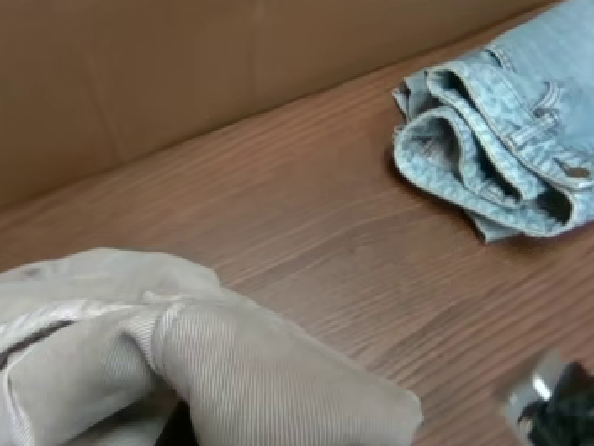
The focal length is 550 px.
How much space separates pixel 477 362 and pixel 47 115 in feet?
1.330

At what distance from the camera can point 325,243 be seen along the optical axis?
1.673 ft

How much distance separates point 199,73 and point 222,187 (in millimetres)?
112

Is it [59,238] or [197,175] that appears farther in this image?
[197,175]

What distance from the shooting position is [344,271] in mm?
498

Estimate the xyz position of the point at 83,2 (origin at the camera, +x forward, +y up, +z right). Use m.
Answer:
(0.347, 0.145, -0.140)

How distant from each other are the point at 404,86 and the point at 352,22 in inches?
4.07

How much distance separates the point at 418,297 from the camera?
493 mm

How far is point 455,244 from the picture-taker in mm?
519

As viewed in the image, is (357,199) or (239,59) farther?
(357,199)

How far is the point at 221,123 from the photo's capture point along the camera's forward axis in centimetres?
55.4

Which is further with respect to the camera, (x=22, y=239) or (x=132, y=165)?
(x=132, y=165)

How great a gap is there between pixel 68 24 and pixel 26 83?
0.058 meters

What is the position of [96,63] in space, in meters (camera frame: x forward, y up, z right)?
(0.399, 0.120, -0.151)

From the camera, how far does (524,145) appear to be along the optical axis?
49.6 centimetres

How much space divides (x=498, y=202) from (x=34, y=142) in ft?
1.314

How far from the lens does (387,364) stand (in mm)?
464

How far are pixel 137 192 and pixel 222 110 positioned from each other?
4.59 inches

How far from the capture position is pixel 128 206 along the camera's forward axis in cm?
51.2

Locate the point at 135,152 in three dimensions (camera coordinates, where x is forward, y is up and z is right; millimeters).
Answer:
(522, 69, -158)

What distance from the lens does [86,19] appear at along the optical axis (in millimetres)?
360
